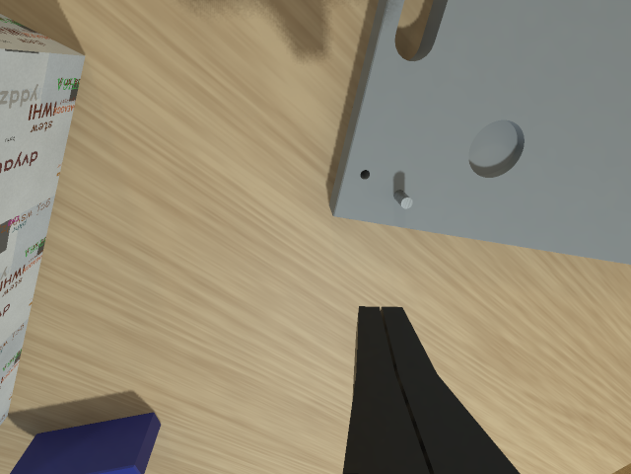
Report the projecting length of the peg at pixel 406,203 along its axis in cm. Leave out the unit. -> 1.0
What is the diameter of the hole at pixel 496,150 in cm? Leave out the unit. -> 2.4
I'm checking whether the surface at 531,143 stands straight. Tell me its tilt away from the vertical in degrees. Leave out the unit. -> 90
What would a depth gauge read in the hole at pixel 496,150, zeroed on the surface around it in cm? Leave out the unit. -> 0.5
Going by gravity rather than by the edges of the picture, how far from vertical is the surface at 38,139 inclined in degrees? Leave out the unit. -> 0
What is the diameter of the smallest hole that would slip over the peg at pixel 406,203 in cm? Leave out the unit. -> 0.5
